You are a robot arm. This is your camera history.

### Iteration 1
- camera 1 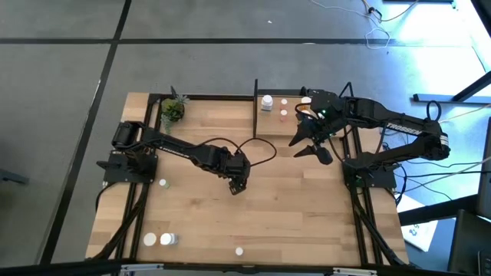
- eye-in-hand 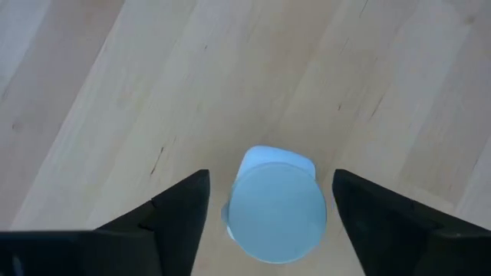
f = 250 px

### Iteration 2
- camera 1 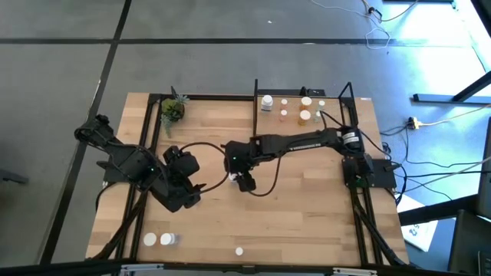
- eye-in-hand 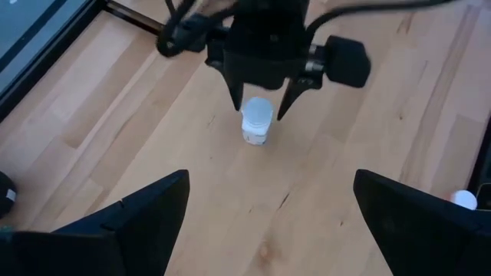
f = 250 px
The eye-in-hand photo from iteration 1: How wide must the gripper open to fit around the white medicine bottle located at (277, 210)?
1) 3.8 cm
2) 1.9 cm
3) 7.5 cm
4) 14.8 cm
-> 1
